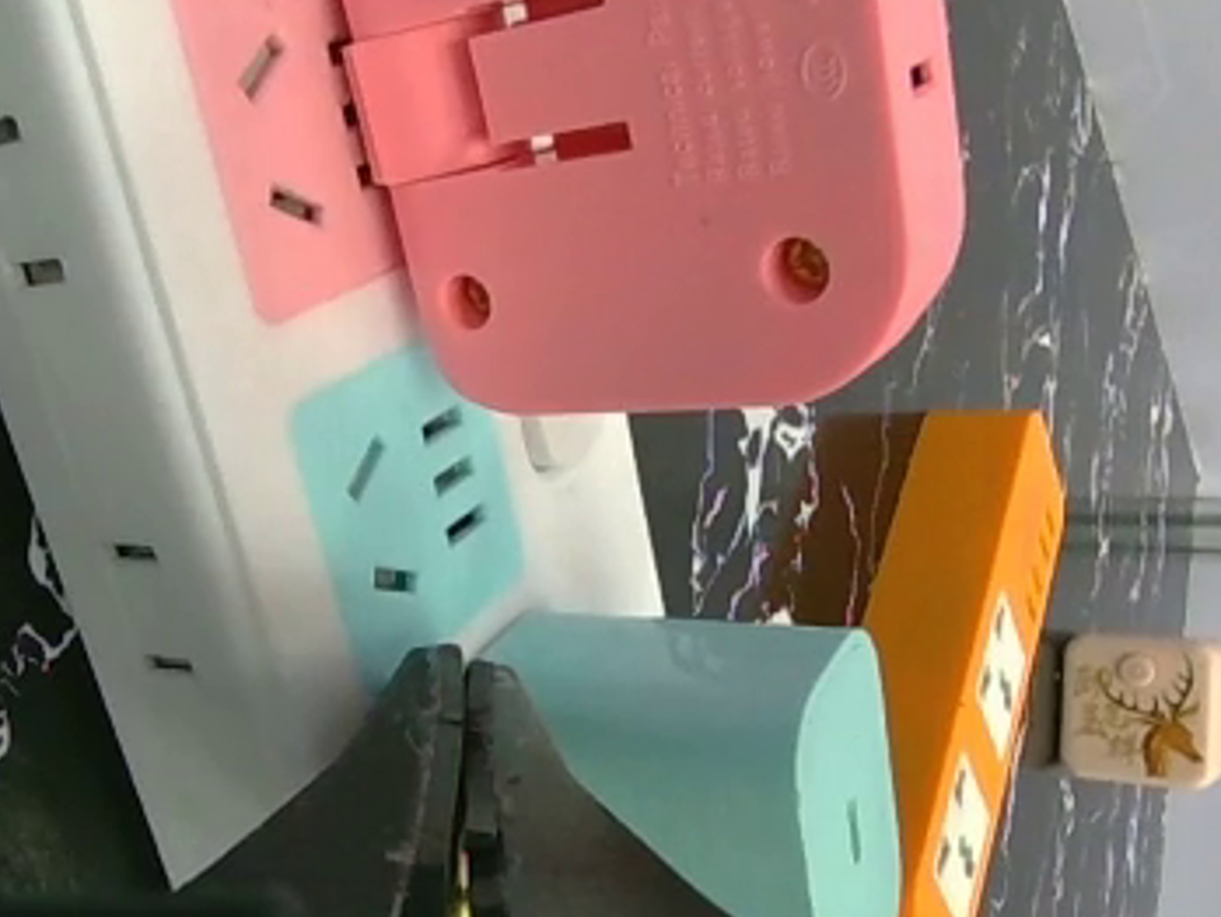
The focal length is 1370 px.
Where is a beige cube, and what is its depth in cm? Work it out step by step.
Position in the image: (1145, 698)
Edge pixels: (1144, 781), (1151, 638)
Size in the image = √((1151 - 1144)² + (781 - 638)²) = 143 px
Actual size ≈ 5.5 cm
Distance = focal length × actual size / size in the image = 1370 × 5.5 / 143 = 52.7 cm
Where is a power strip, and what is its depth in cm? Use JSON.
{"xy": [194, 428], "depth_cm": 12.9}
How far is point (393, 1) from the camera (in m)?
0.131
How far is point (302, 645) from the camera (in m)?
0.139
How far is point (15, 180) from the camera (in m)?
0.124
